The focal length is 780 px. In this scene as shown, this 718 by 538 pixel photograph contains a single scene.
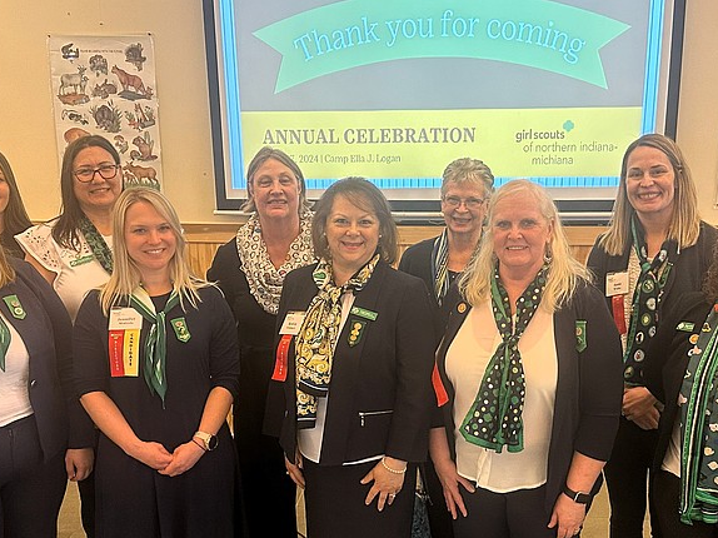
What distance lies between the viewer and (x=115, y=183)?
262 centimetres

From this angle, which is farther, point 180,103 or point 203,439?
point 180,103

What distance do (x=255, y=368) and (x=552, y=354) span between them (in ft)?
3.28

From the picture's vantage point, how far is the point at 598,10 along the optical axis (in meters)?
4.07

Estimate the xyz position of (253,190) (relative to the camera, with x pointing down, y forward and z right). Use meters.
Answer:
(-0.24, 2.48, -0.33)

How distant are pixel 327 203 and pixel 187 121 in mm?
2459

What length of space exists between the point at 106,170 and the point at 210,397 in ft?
2.81

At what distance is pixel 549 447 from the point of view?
194 centimetres

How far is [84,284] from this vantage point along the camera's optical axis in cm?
252

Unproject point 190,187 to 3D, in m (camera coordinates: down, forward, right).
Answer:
(-0.44, 4.44, -0.93)

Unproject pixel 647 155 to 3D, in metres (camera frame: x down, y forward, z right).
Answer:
(-0.33, 2.29, 0.84)

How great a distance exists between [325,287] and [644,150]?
3.34 ft

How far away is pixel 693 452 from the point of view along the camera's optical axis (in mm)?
1830

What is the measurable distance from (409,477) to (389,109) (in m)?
2.57

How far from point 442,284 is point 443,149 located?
1.87 metres

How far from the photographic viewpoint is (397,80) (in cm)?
424

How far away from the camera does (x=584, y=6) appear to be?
13.4ft

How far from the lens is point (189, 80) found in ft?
14.2

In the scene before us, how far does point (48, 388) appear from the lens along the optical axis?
7.22 feet

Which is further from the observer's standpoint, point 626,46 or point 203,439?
point 626,46

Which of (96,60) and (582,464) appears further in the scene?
(96,60)
